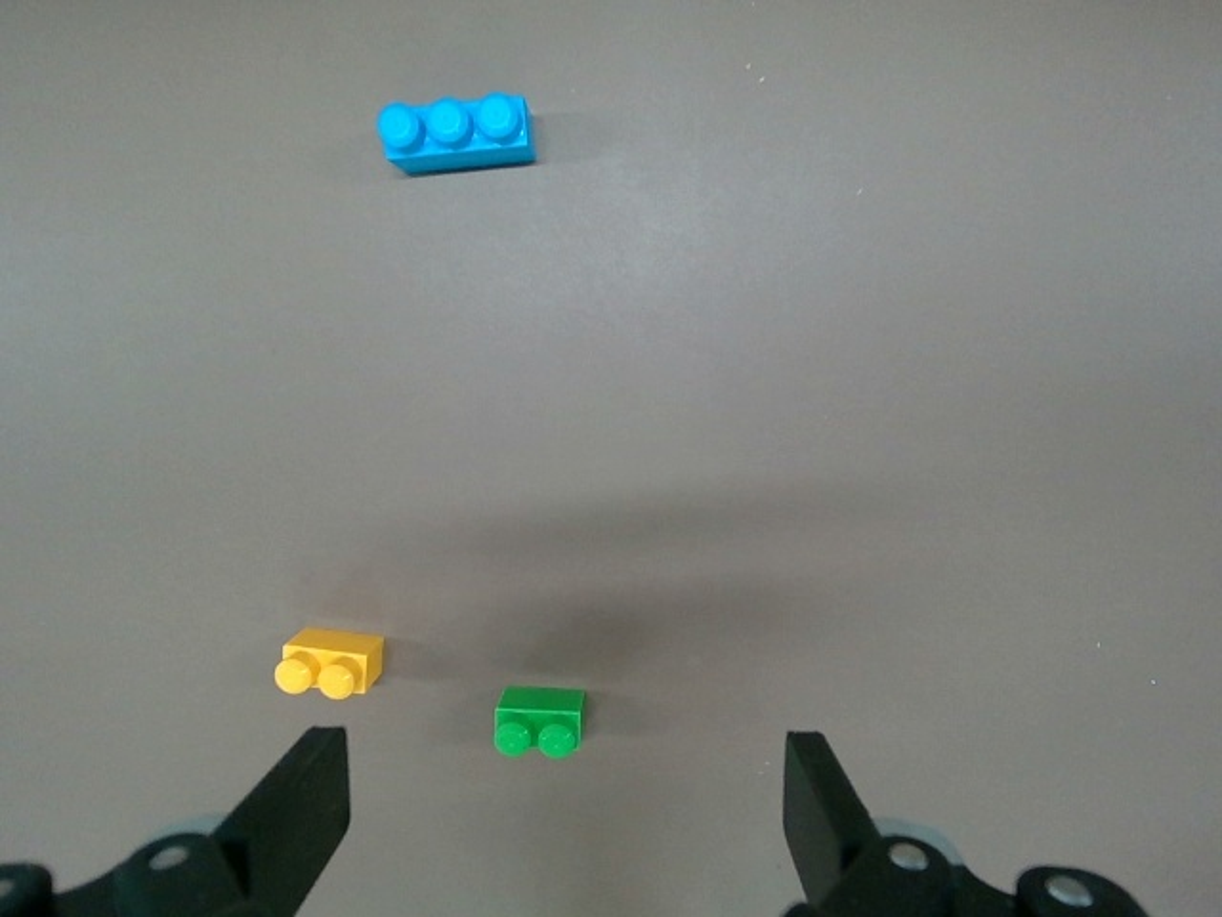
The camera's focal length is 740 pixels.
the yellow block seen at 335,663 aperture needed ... 7 centimetres
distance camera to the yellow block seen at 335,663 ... 53 centimetres
